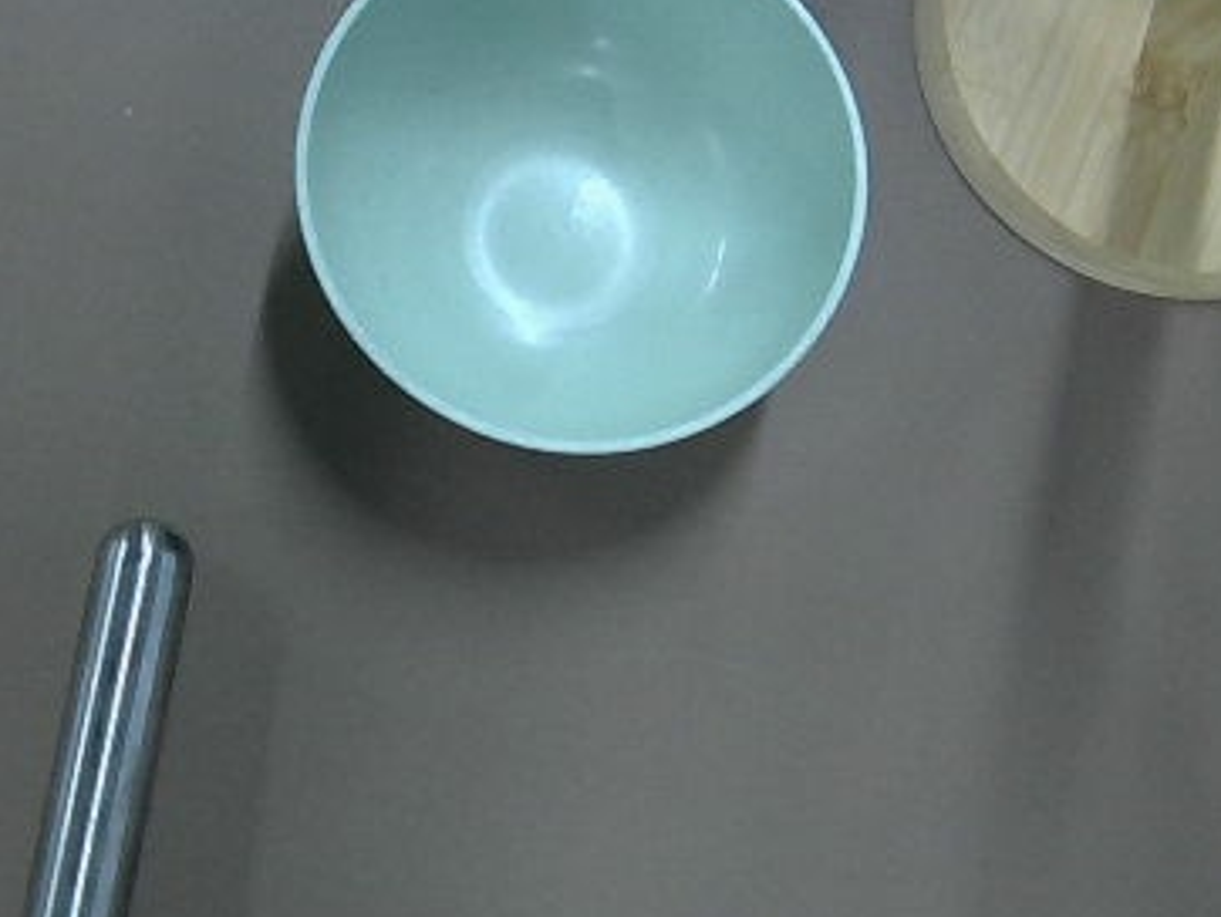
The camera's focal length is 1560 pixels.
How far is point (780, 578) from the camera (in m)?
0.408
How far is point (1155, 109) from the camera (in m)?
0.420
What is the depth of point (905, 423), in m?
0.415
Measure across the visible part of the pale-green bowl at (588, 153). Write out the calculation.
Real span: about 13.3 cm
Edge pixels: (298, 176), (868, 176)
Span in pixels = 868 - 298 = 570 px
